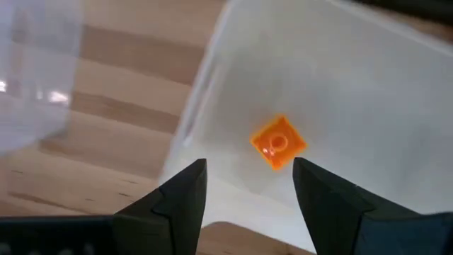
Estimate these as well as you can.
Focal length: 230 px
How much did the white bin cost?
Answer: I can't tell its price from the photo.
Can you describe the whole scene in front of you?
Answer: A small orange block with a round feature on top sits in a white bin, with my two dark gripper fingers reaching toward it. The bin rests on a wood-patterned surface. Part of another pale, translucent container shows at the upper left.
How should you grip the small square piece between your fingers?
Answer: Gently, by two opposite sides.
remaining gripper advance to the small orange block at pixel (277, 142), in m?
Answer: 0.065 meters.
Ignoring left-right and up-down, how far ahead of the fingers along the gripper's axis is the white bin at pixel (368, 100), in m?
Answer: Looks like 0.094 meters.
How much higher or lower than the tool line is the white bin at pixel (368, 100), as seen by the wrist camera, in m?
Answer: Roughly 0.009 meters up.
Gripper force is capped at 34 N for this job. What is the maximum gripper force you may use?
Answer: 34 N
